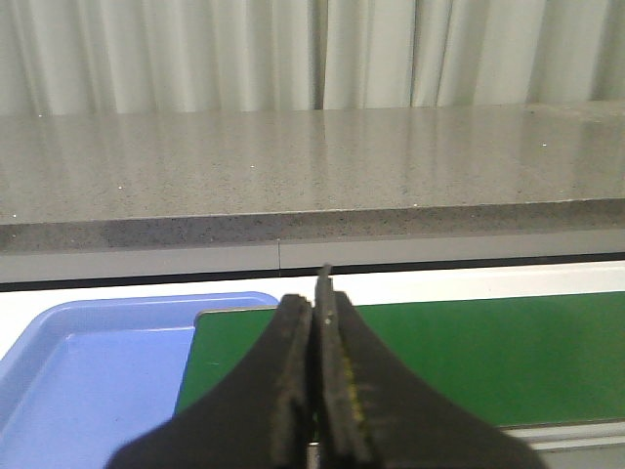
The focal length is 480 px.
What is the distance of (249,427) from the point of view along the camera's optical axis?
0.196 feet

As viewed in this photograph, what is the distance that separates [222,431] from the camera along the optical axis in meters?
0.059

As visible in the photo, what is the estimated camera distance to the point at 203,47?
39.56 inches

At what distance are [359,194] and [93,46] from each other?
0.704 metres

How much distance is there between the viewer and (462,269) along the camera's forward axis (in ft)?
2.102

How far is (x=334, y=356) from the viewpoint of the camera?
0.083 meters

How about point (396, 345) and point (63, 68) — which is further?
point (63, 68)

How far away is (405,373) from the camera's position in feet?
0.250

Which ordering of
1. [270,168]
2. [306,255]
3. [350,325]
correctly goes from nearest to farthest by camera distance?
[350,325], [306,255], [270,168]

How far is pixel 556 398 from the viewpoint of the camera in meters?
0.347

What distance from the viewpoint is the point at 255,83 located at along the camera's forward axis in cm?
102.4

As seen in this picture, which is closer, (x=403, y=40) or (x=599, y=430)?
(x=599, y=430)

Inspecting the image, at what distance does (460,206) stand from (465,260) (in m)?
0.082

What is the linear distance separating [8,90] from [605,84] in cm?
129.6

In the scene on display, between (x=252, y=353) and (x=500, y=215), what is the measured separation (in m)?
0.576

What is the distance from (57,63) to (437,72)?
791mm

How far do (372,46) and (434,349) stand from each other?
2.520 ft

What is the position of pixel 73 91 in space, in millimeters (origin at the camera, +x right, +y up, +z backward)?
(-505, 261, -1025)

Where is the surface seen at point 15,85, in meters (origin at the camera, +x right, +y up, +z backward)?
(-0.627, 0.273, -1.024)

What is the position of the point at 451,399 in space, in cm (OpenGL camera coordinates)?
(9.8, -13.1, -34.4)

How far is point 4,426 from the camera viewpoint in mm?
400

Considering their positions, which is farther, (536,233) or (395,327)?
(536,233)

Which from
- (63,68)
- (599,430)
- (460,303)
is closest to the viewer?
(599,430)
